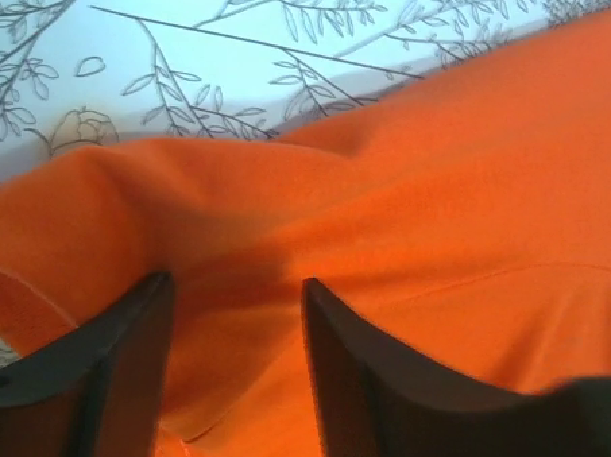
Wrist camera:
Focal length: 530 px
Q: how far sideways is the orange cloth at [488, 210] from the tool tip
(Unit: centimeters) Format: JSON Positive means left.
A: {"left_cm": -7.8}
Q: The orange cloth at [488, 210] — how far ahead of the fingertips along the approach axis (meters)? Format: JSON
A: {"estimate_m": 0.025}
